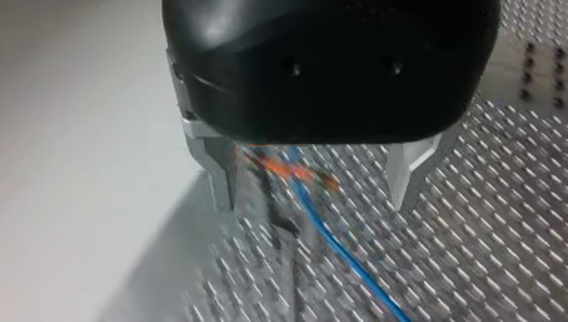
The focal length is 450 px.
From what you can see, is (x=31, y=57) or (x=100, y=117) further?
(x=31, y=57)

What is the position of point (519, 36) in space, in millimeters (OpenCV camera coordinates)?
(273, -144, 531)

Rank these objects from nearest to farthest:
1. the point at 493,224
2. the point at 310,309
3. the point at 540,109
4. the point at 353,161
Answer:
1. the point at 310,309
2. the point at 493,224
3. the point at 353,161
4. the point at 540,109

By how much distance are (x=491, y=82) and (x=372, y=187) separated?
0.653 ft

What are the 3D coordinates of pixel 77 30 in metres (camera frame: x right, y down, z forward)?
(-0.260, -0.164, 0.569)

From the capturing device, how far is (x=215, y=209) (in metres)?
0.366

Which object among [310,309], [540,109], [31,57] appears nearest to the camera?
[310,309]

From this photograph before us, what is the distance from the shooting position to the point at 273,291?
31.5cm

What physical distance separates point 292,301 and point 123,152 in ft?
0.717

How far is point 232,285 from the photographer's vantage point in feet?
1.045

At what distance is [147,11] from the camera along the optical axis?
598mm

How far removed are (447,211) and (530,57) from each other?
0.253 m

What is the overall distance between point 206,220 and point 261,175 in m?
0.063

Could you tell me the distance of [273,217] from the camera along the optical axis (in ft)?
1.181

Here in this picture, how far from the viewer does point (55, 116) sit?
456 millimetres

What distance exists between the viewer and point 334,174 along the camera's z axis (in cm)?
39.0

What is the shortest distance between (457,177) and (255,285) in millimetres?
194

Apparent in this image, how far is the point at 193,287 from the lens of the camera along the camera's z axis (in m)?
0.319

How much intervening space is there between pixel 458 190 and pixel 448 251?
0.062 metres

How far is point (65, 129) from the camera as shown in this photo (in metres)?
0.442

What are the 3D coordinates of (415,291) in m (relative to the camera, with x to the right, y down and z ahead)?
(0.091, 0.090, 0.312)

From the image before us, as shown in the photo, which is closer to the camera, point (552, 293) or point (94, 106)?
point (552, 293)
